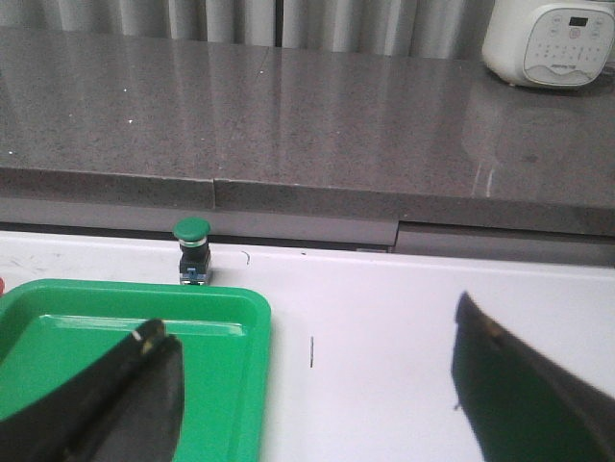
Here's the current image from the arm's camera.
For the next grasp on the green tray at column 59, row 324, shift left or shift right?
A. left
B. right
A.
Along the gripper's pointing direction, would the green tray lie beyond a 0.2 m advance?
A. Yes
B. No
A.
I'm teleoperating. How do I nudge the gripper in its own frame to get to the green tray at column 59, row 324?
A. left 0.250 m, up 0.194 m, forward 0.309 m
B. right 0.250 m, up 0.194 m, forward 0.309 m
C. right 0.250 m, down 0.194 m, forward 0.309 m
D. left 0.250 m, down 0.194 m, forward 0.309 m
D.
